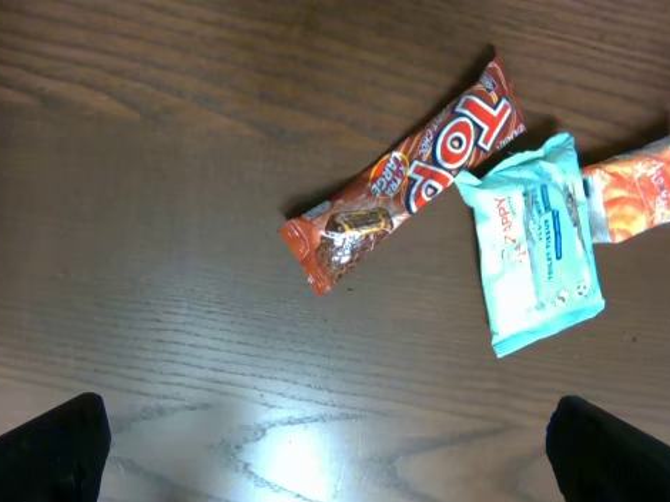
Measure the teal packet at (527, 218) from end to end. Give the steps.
True span: about 12.1 cm
Endpoints: (513, 156), (554, 334)
Span in pixels = sqrt((554 - 513)^2 + (334 - 156)^2) = 183 px
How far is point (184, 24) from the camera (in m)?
0.279
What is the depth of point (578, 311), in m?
0.304
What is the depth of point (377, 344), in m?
0.320
